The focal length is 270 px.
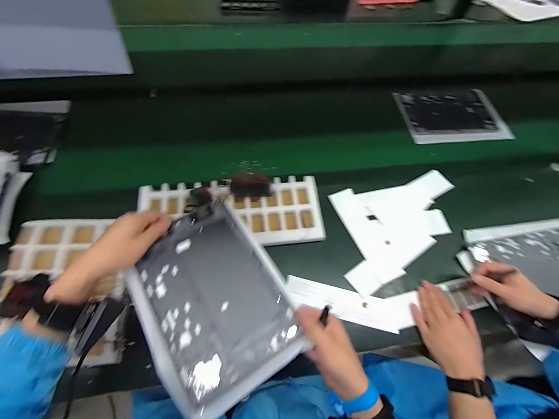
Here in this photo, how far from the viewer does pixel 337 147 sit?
74.4 cm

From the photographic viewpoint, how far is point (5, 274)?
44.7 centimetres

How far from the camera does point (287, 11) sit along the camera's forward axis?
39.15 inches

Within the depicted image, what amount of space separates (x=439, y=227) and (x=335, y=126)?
1.194 feet

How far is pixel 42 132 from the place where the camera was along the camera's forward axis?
2.070ft

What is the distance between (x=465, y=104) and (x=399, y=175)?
14.51 inches

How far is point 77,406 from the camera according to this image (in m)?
0.824

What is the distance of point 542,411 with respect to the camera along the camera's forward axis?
49.5 centimetres

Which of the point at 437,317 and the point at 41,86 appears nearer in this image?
the point at 437,317

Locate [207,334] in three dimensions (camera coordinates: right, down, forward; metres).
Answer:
(-0.097, 0.168, 0.349)

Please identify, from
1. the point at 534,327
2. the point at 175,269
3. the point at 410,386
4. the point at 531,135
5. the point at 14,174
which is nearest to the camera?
the point at 175,269

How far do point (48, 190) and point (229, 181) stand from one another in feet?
1.424

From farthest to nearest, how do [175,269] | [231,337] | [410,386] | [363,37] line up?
1. [363,37]
2. [410,386]
3. [175,269]
4. [231,337]

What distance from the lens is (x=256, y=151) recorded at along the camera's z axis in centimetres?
84.5

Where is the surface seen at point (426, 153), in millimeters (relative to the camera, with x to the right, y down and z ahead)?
(383, -147, 714)

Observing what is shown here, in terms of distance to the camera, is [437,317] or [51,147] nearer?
[437,317]

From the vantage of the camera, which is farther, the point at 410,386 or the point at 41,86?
the point at 41,86

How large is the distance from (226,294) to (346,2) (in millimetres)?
1113

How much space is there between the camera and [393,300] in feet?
1.712

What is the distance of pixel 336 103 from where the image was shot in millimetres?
735

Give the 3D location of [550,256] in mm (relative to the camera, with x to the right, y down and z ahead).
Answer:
(578, 101, 586)

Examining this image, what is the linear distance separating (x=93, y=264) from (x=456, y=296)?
24.93 inches

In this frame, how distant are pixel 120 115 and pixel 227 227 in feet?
1.746
